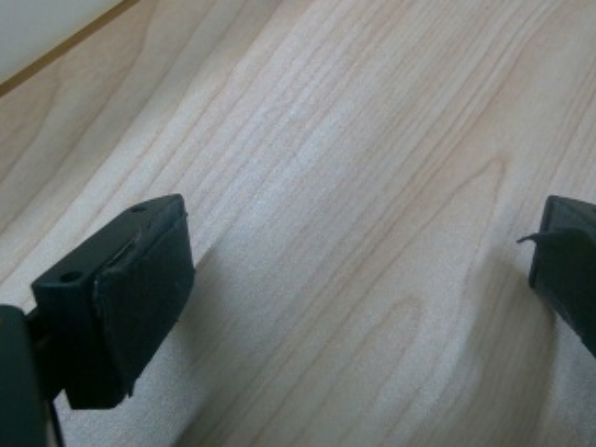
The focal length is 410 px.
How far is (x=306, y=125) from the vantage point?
4.68 inches

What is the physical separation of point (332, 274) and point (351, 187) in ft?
0.082

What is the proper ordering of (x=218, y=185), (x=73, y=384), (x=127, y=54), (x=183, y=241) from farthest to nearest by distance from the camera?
(x=127, y=54)
(x=218, y=185)
(x=183, y=241)
(x=73, y=384)

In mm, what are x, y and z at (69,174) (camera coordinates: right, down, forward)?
(-63, -14, 118)

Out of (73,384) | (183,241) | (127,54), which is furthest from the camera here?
(127,54)

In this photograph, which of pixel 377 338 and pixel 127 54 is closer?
pixel 377 338

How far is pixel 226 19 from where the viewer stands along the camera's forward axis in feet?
0.455

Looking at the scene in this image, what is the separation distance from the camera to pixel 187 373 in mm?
93

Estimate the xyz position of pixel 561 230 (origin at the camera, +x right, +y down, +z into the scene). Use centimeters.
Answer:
(5.2, 0.1, 7.5)

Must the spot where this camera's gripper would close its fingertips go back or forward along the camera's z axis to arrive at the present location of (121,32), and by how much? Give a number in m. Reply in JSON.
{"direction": "forward", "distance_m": 0.029}

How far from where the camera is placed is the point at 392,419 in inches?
3.37

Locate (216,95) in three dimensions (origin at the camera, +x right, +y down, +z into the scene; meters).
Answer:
(-0.024, -0.039, 0.126)

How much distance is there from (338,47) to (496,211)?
0.072 metres

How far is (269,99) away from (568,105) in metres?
0.091

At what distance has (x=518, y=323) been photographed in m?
0.091

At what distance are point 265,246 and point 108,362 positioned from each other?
0.156 ft

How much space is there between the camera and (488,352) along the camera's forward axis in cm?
8.9

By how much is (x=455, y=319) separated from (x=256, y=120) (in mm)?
78

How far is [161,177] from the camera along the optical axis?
0.115m

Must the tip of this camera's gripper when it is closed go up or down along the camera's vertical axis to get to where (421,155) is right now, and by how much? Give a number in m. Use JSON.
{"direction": "up", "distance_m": 0.021}

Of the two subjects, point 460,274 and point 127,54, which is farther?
point 127,54

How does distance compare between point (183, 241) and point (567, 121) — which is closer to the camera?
point (183, 241)

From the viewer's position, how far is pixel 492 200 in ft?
0.343

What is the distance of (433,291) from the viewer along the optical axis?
0.096 metres

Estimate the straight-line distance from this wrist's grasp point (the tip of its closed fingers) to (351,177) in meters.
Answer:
0.015

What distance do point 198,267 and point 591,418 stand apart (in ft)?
0.315

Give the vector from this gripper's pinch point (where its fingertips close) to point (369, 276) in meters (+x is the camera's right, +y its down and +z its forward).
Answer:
(-0.001, 0.011, -0.011)
